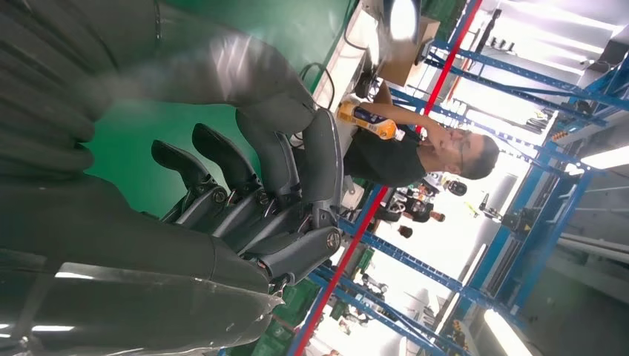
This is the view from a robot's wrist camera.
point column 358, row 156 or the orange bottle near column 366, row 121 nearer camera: the orange bottle near column 366, row 121
